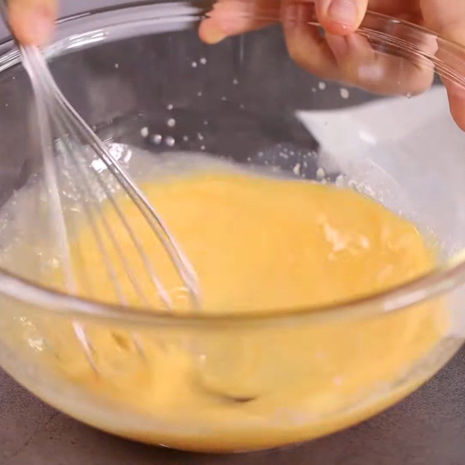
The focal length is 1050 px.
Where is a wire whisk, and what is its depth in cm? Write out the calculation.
Position in the image: (92, 192)
Endpoints: (20, 46), (140, 353)
Span in pixels = √((140 − 20)² + (353 − 46)²) = 330 px
Actual span ≈ 13.0 cm
Distance from the camera = focal length × actual span ÷ span in pixels = 1050 × 13.0 ÷ 330 = 41.4 cm
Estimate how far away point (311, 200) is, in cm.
45.3
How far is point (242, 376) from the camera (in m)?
0.315
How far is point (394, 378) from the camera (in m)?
0.325
